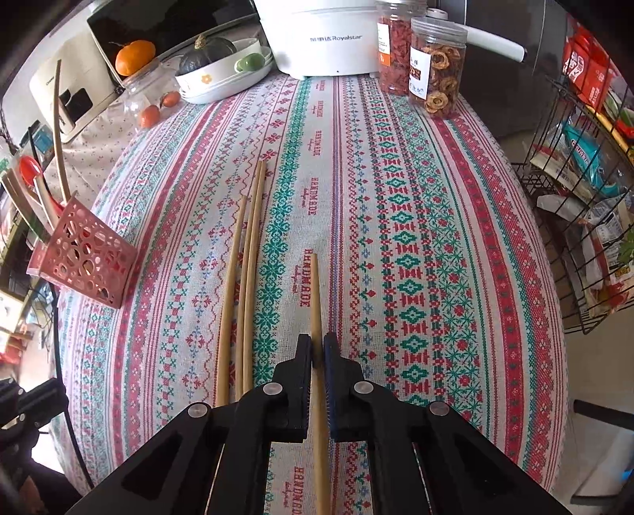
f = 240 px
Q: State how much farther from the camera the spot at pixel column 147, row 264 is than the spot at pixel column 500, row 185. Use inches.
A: About 1 inch further away.
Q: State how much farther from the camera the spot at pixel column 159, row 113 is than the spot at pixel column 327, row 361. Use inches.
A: About 8 inches further away.
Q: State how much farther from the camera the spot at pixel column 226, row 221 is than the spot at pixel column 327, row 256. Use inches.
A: About 1 inch further away.
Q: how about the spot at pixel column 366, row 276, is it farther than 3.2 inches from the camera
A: yep
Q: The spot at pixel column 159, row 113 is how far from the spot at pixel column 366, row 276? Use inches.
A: About 19 inches, straight-line.
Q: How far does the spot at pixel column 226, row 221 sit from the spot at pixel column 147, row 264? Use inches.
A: About 4 inches apart.
